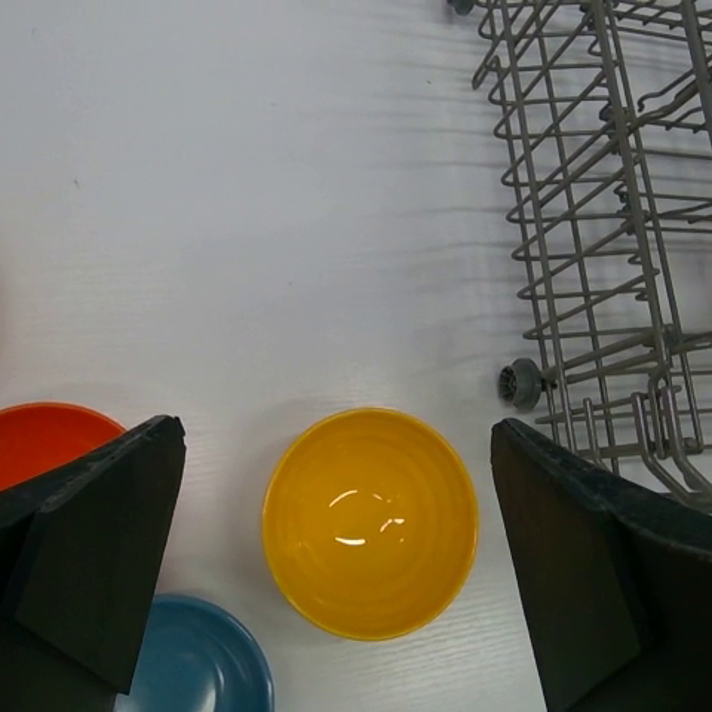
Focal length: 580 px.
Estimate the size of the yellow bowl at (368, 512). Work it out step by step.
Real span ≈ 12.5 cm
Edge pixels: (370, 408), (370, 640)
Span in pixels = 640 − 408 = 232 px
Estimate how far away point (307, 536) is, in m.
0.329
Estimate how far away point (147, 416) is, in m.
0.349
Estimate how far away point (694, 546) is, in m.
0.066
